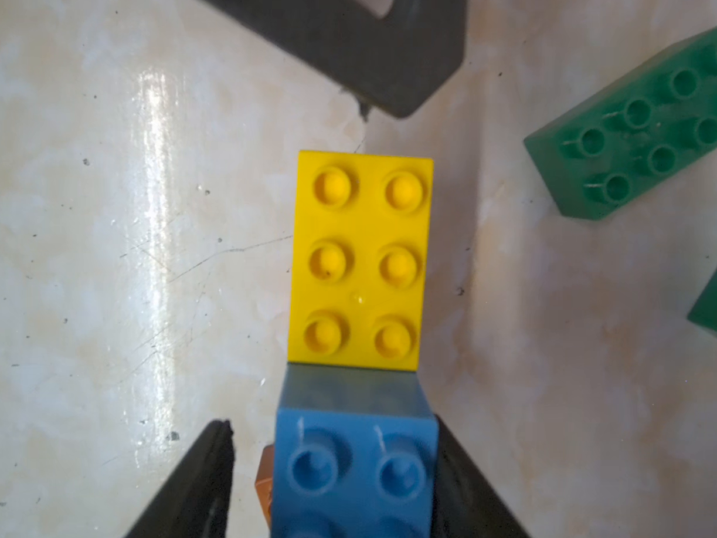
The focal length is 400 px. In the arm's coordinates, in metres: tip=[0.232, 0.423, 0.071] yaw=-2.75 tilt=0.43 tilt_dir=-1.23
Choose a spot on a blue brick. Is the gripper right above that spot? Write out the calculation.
Blue brick: at (353, 493)
Going straight down, the gripper lands at: (328, 445)
Gap right in the picture ≈ 0.004 m
Gap up in the picture ≈ 0.003 m
Picture right, in the arm's axes = (cos(yaw), sin(yaw)) = (cos(-2.75), sin(-2.75)) = (-0.924, -0.382)
Picture up, in the arm's axes = (-sin(yaw), cos(yaw)) = (0.382, -0.924)
Move = gap right × picture right + gap up × picture up = 0.004 × (-0.924, -0.382) + 0.003 × (0.382, -0.924) = (-0.003, -0.004) m
New position = tip + move = (0.232, 0.423) + (-0.003, -0.004) = (0.229, 0.419) m
Length of the move = √((-0.003)² + (-0.004)²) = 0.005 m
Lined up (within 0.02 m)? 0.005 < 0.02, so yes
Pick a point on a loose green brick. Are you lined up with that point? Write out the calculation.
Loose green brick: at (645, 122)
Going straight down, the gripper lands at: (328, 445)
Gap right in the picture ≈ 0.100 m
Gap up in the picture ≈ 0.079 m
Picture right, in the arm's axes = (cos(yaw), sin(yaw)) = (cos(-2.75), sin(-2.75)) = (-0.924, -0.382)
Picture up, in the arm's axes = (-sin(yaw), cos(yaw)) = (0.382, -0.924)
Move = gap right × picture right + gap up × picture up = 0.100 × (-0.924, -0.382) + 0.079 × (0.382, -0.924) = (-0.062, -0.111) m
New position = tip + move = (0.232, 0.423) + (-0.062, -0.111) = (0.170, 0.312) m
Length of the move = √((-0.062)² + (-0.111)²) = 0.127 m
Lined up (within 0.02 m)? 0.127 ≥ 0.02, so no
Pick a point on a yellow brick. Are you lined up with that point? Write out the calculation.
Yellow brick: at (360, 255)
Going straight down, the gripper lands at: (328, 445)
Gap right in the picture ≈ 0.007 m
Gap up in the picture ≈ 0.044 m
Picture right, in the arm's axes = (cos(yaw), sin(yaw)) = (cos(-2.75), sin(-2.75)) = (-0.924, -0.382)
Picture up, in the arm's axes = (-sin(yaw), cos(yaw)) = (0.382, -0.924)
Move = gap right × picture right + gap up × picture up = 0.007 × (-0.924, -0.382) + 0.044 × (0.382, -0.924) = (0.010, -0.043) m
New position = tip + move = (0.232, 0.423) + (0.010, -0.043) = (0.242, 0.380) m
Length of the move = √(0.010² + (-0.043)²) = 0.044 m
Lined up (within 0.02 m)? 0.044 ≥ 0.02, so no
